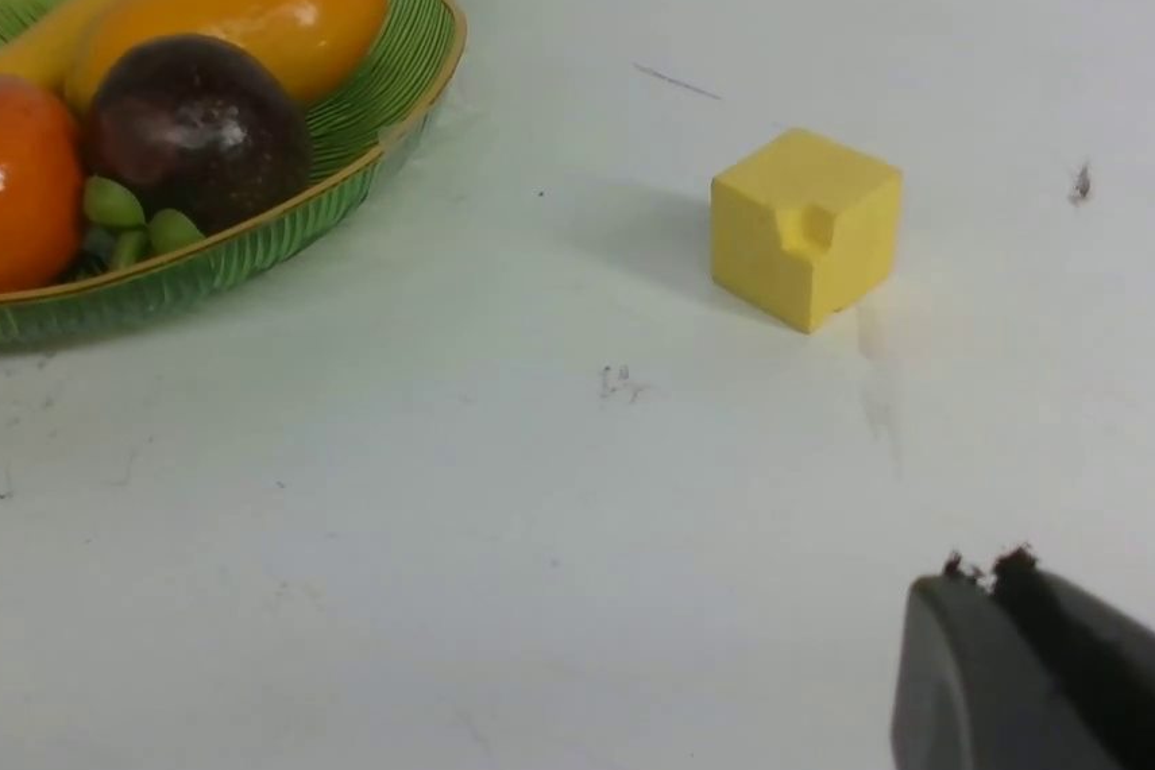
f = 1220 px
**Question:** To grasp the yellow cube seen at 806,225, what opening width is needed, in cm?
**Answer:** About 5.2 centimetres across.

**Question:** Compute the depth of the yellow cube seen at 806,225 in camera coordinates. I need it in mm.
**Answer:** I'd estimate 309 millimetres.

